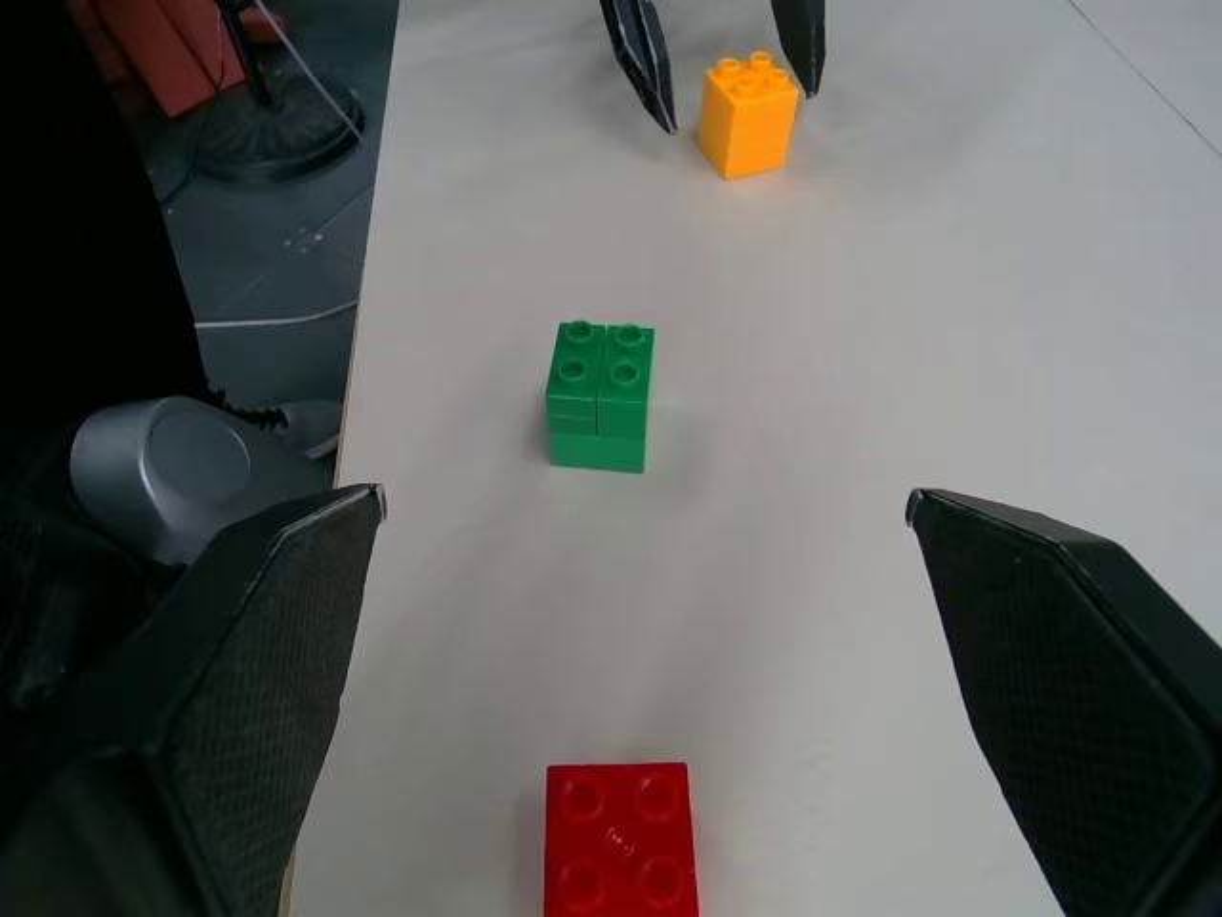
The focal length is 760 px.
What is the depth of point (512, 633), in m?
0.217
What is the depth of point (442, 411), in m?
0.271
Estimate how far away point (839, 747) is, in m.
0.195
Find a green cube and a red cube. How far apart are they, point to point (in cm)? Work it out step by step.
Green cube: pixel (602, 394), depth ≈ 22.3 cm
Red cube: pixel (619, 841), depth ≈ 15.7 cm
Gap across the image ≈ 9.9 cm
Depth gap = 22.3 - 15.7 = 6.6 cm
Straight-line distance = √(gap across the image² + depth gap²) = √(9.9² + 6.6²) = 11.9 cm
